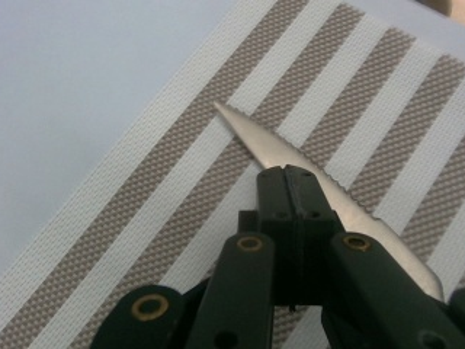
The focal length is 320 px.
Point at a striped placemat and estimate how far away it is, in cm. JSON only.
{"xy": [397, 131], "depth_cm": 11.5}
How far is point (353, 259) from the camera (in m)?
0.064
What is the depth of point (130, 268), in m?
0.111
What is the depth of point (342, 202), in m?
0.093
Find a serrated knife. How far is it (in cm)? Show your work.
Position in the image: (273, 149)
Opposite edges: (213, 107), (439, 280)
Apparent size = sqrt((439 - 213)**2 + (280 - 107)**2) = 285 px
Physical size ~ 9.6 cm
Depth = focal length * physical size / apparent size = 320 * 9.6 / 285 = 10.8 cm
